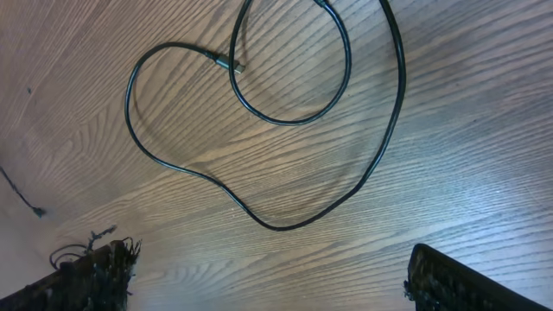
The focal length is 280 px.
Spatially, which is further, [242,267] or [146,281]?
[146,281]

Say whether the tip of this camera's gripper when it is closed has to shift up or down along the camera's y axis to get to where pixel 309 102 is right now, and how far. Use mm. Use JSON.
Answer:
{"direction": "up", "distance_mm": 85}

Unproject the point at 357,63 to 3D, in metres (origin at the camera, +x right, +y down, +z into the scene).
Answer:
(0.072, -0.078, 0.241)

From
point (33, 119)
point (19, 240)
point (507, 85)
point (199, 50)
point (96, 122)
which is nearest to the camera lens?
point (507, 85)

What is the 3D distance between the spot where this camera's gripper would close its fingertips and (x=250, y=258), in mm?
336

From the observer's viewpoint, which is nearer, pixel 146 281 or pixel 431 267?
pixel 431 267

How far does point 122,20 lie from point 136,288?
0.544 meters

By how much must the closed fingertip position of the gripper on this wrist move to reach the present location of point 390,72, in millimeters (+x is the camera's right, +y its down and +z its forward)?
(97, -103, 139)

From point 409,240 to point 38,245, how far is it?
0.889 m

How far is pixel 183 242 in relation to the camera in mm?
457

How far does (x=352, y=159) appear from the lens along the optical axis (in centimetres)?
28.0

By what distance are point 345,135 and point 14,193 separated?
2.548 ft

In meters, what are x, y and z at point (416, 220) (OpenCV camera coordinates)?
(0.143, 0.067, 0.280)

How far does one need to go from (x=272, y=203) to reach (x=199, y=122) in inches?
5.23

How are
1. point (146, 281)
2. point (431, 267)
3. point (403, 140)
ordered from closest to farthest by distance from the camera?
1. point (431, 267)
2. point (403, 140)
3. point (146, 281)

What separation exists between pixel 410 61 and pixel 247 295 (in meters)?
0.406

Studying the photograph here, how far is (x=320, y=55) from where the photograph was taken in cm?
25.0

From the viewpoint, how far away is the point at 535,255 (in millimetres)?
249

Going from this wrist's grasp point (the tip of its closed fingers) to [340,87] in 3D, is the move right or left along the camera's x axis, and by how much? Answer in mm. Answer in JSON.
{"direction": "right", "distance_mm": 60}

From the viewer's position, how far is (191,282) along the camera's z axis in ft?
1.647

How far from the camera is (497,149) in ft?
0.742

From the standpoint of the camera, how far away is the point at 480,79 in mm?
211

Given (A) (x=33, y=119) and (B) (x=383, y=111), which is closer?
(B) (x=383, y=111)

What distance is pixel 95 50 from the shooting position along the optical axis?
355mm

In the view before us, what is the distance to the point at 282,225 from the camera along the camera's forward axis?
0.354m

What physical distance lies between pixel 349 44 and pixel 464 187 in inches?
6.40

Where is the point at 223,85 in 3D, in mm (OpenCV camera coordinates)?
(-55, -74, 302)
